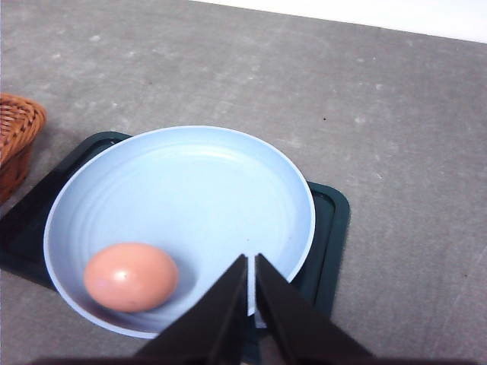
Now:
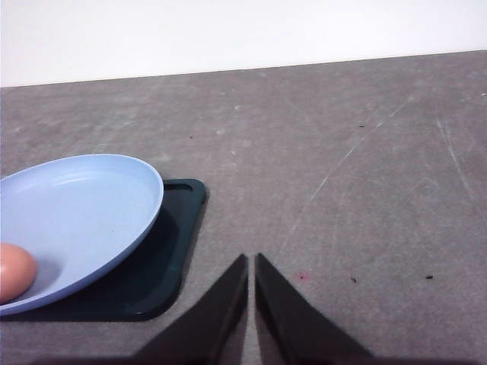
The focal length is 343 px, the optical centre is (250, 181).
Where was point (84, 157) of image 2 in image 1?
[218, 130]
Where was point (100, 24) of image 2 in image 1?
out of view
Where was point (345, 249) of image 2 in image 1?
out of view
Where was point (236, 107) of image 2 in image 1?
[377, 86]
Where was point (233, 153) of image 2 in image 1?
[377, 158]
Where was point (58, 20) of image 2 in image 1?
out of view
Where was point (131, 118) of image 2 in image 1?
[254, 71]
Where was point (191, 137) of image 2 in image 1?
[325, 119]
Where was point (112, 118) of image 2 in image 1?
[233, 65]
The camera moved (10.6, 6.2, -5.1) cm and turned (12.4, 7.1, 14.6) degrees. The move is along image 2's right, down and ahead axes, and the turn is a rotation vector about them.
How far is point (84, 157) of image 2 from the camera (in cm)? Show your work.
Match in image 1: (218, 130)
Lens distortion: small
With the camera's turn undone = (218, 130) rotated by (-12.4, -7.1, -14.6) degrees = (172, 219)
Shift in x = 172 - 84 = 88 px
Pixels from centre = 172 - 250 = -78 px
Depth = (focal length · move right - pixels from centre · move ahead) / shift = (343 · 10.6 - (-78) · (-5.1)) / 88 = (3635.8 - 397.8) / 88 = 3238 / 88 = 36.8 cm
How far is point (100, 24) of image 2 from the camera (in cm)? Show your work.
Match in image 1: out of view, so can't triangulate
Depth ≈ 64.4 cm
